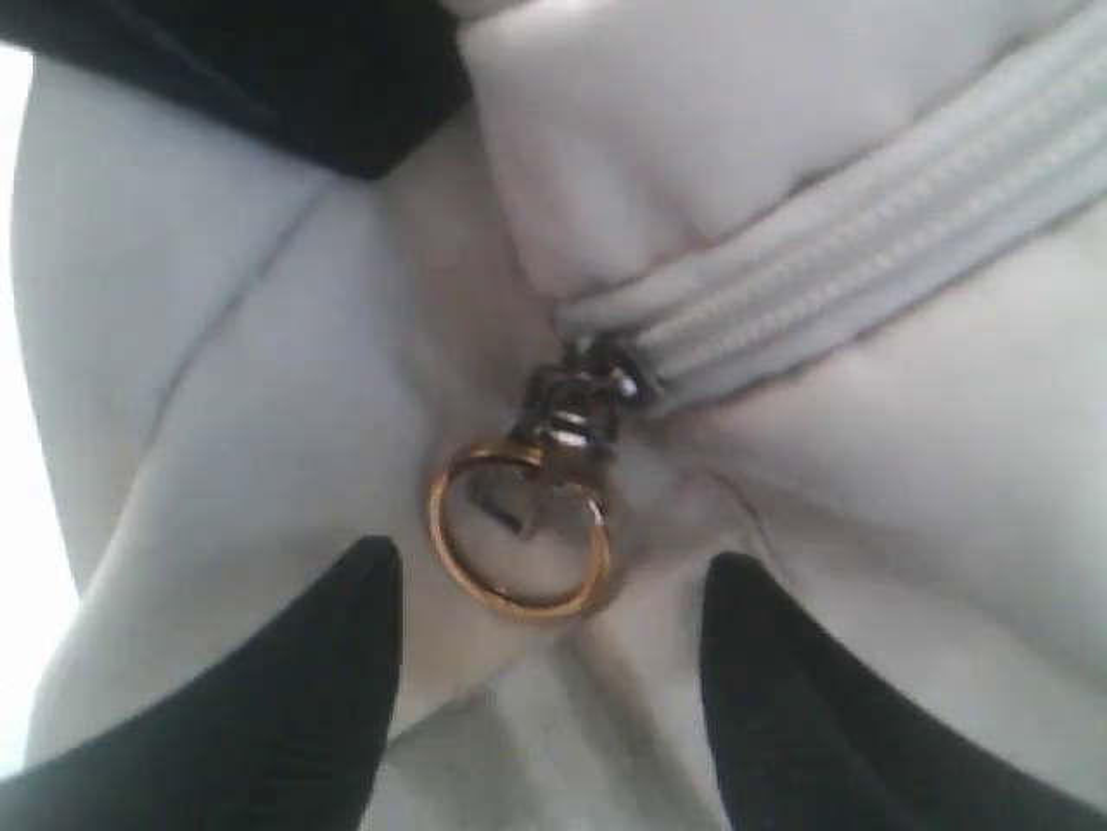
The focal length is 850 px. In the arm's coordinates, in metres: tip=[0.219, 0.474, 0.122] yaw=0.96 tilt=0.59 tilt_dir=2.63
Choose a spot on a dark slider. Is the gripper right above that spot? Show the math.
Dark slider: pixel (580, 407)
Where the gripper would land: (547, 606)
Offset right in the image ≈ 0.004 m
Offset up in the image ≈ 0.024 m
Image right, in the arm's axes = (cos(yaw), sin(yaw)) = (cos(0.96), sin(0.96)) = (0.574, 0.819)
Image up, in the arm's axes = (-sin(yaw), cos(yaw)) = (-0.819, 0.574)
Move = offset right · image right + offset up · image up = 0.004 · (0.574, 0.819) + 0.024 · (-0.819, 0.574) = (-0.017, 0.017) m
Goal = tip + move = (0.219, 0.474) + (-0.017, 0.017) = (0.202, 0.491) m
Length of the move = √((-0.017)² + 0.017²) = 0.024 m
Lined up (within 0.02 m)? 0.024 ≥ 0.02, so no
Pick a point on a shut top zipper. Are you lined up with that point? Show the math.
Shut top zipper: pixel (865, 260)
Where the gripper would land: (547, 606)
Offset right in the image ≈ 0.035 m
Offset up in the image ≈ 0.038 m
Image right, in the arm's axes = (cos(yaw), sin(yaw)) = (cos(0.96), sin(0.96)) = (0.574, 0.819)
Image up, in the arm's axes = (-sin(yaw), cos(yaw)) = (-0.819, 0.574)
Move = offset right · image right + offset up · image up = 0.035 · (0.574, 0.819) + 0.038 · (-0.819, 0.574) = (-0.011, 0.050) m
Goal = tip + move = (0.219, 0.474) + (-0.011, 0.050) = (0.208, 0.524) m
Length of the move = √((-0.011)² + 0.050²) = 0.051 m
Lined up (within 0.02 m)? 0.051 ≥ 0.02, so no
